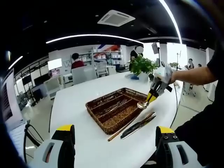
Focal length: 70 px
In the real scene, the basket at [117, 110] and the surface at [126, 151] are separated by 22.6 cm, point to point.
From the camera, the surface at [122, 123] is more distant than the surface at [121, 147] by 8.7 cm.
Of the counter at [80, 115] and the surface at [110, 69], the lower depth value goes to the counter at [80, 115].
